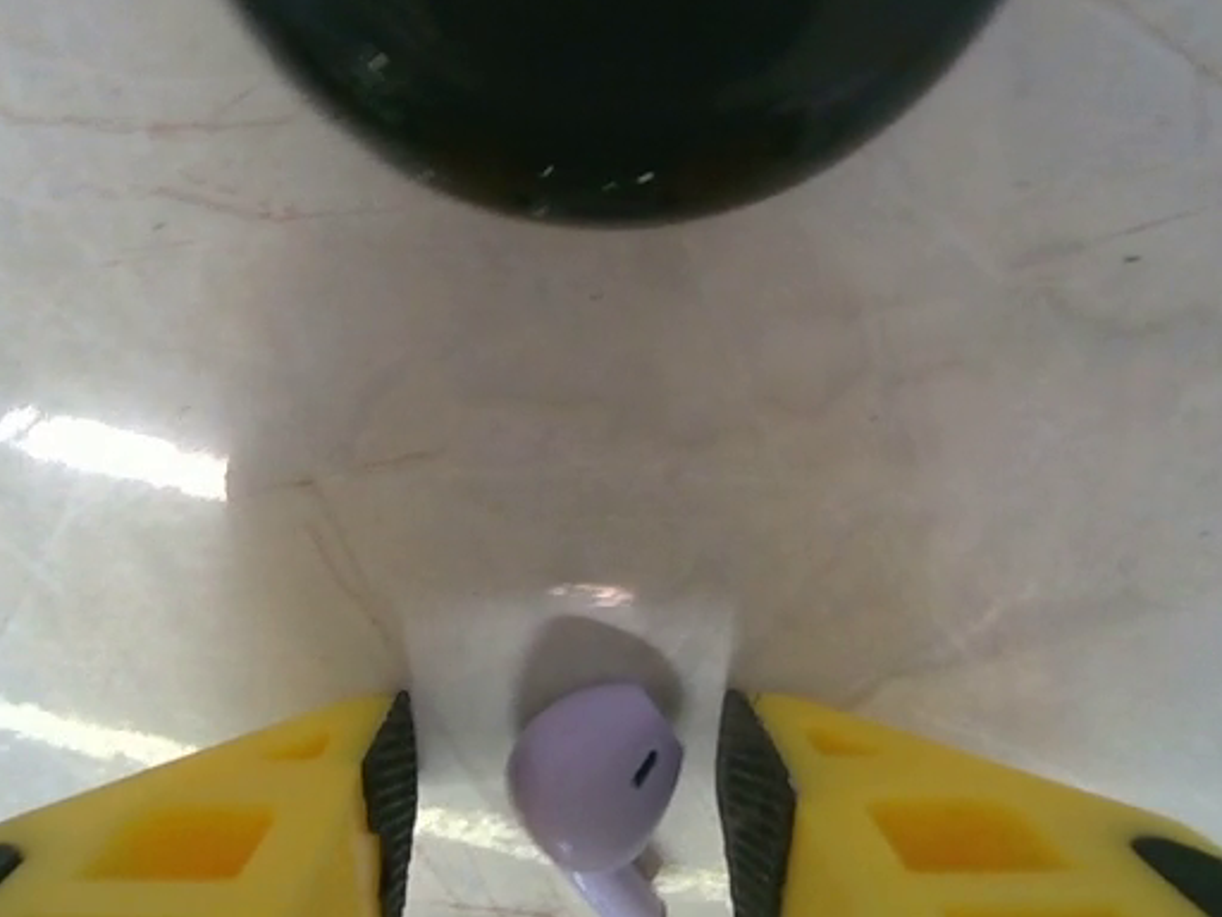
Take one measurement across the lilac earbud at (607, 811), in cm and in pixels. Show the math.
True size ≈ 1.3 cm
Edges: (514, 801), (659, 817)
Size in pixels = √((659 - 514)² + (817 - 801)²) = 146 px
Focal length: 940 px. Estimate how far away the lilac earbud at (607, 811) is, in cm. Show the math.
Distance = focal length × true size / size in pixels = 940 × 1.3 / 146 = 8.4 cm
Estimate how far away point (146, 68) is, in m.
0.068
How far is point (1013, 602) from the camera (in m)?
0.085
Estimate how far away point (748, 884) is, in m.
0.083
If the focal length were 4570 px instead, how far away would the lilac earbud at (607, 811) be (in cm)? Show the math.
Distance = focal length × true size / size in pixels = 4570 × 1.3 / 146 = 40.7 cm
